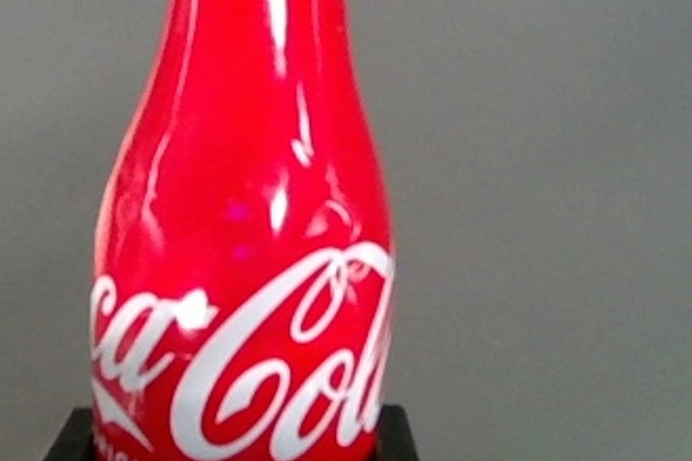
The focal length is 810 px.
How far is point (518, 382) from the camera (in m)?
0.605
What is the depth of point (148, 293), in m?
0.122
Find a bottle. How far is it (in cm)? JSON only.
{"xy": [240, 293], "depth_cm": 11.8}
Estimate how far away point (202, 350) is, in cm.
11.9
